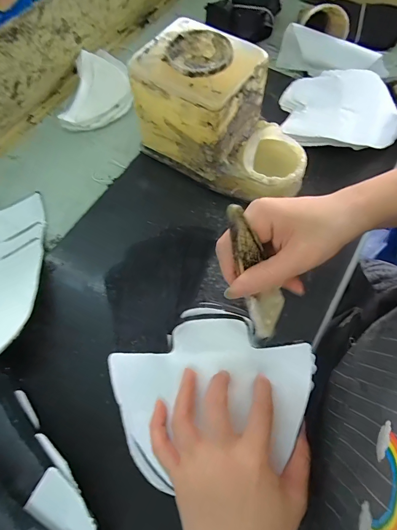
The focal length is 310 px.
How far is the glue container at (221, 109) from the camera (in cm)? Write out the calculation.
Edge pixels: (217, 29), (217, 192)
Actual size: about 18.4 cm
Size in the image = 192 - 29 = 163 px
Distance = focal length * actual size / size in the image = 310 * 18.4 / 163 = 35.0 cm
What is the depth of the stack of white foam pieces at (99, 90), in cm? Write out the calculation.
Edge pixels: (86, 50), (86, 131)
Actual size: about 12.7 cm
Size in the image = 131 - 50 = 81 px
Distance = focal length * actual size / size in the image = 310 * 12.7 / 81 = 48.6 cm
